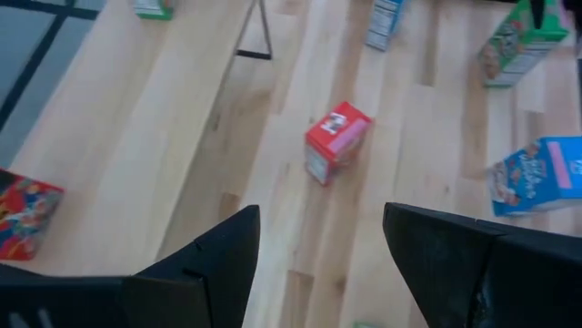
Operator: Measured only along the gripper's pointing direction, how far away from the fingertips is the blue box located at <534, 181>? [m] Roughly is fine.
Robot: 0.23 m
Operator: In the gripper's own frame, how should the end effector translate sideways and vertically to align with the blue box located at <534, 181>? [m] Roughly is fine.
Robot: right by 0.28 m, then down by 0.08 m
